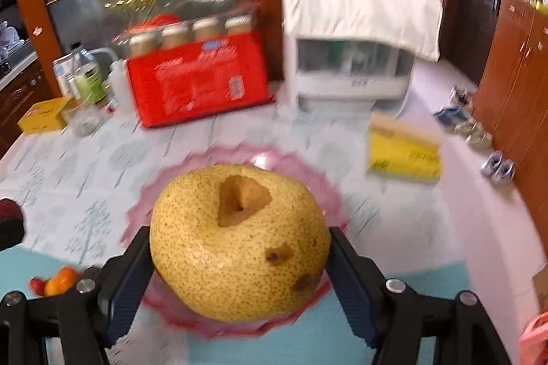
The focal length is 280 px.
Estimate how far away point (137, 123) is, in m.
0.605
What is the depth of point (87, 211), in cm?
42.9
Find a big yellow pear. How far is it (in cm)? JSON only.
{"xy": [240, 239], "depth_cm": 8.4}
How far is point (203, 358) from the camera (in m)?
0.257
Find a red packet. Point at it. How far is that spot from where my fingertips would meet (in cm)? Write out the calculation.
Where the fingertips would meet: at (242, 232), depth ≈ 12.9 cm
Red packet: at (197, 79), depth ≈ 52.9 cm
Ahead = object depth - fingertip depth = 52.9 - 12.9 = 40.0 cm
Right of the fingertips ≈ -8.5 cm
Down from the fingertips ≈ -19.0 cm
Straight-line distance = √(ahead² + right² + down²) = √(40.0² + (-8.5)² + (-19.0)²) = 45.1 cm
